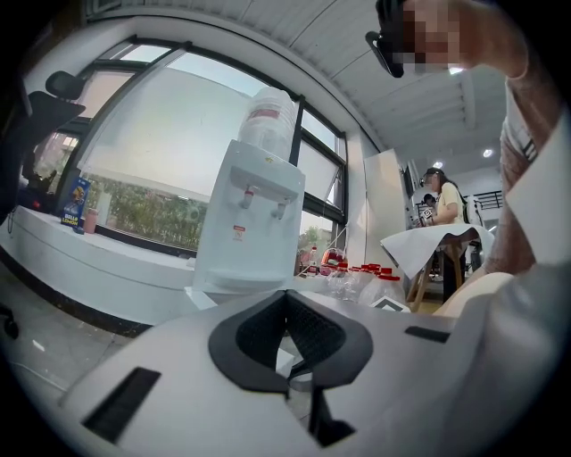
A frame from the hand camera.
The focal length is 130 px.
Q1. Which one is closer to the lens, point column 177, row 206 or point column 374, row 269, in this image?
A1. It's point column 177, row 206.

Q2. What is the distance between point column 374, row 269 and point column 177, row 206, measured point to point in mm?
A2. About 1461 mm, straight-line.

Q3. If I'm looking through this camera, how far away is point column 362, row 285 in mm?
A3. 763 mm from the camera.

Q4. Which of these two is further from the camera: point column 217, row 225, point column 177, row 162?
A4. Probably point column 177, row 162.

